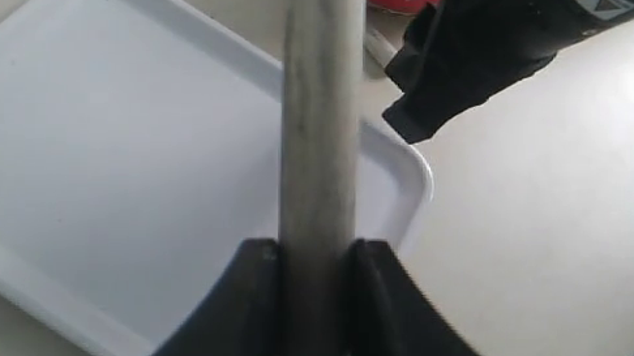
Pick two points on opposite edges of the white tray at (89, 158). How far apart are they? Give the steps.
Physical span ≈ 19.4 cm
Opposite edges: (4, 294), (193, 10)
Span in the image = √((193 − 4)² + (294 − 10)²) = 341 px
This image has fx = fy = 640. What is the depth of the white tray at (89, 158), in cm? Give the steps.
Distance = focal length × physical span / span in the image = 640 × 19.4 / 341 = 36.4 cm
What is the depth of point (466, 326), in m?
0.35
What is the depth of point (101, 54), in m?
0.38
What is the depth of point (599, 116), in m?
0.46
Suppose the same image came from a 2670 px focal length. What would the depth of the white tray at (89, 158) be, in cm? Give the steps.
Distance = focal length × physical span / span in the image = 2670 × 19.4 / 341 = 151.9 cm
